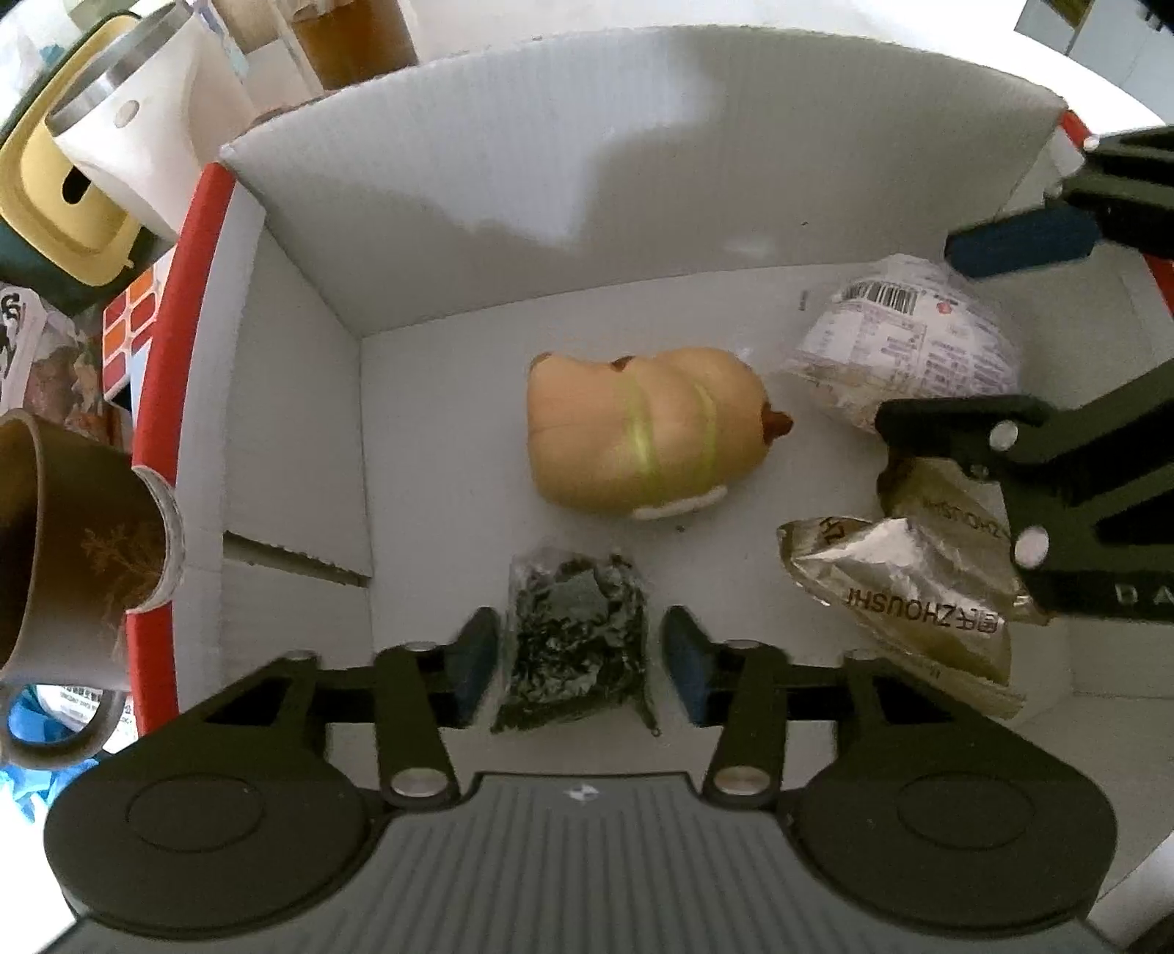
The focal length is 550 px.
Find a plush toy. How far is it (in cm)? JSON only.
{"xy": [646, 439], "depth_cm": 13.8}
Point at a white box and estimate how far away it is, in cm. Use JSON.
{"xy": [381, 256], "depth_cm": 16.4}
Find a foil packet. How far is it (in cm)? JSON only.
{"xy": [931, 581], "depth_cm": 12.6}
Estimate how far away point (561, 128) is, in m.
0.129
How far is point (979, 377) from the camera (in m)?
0.136
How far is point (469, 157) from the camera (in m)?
0.133
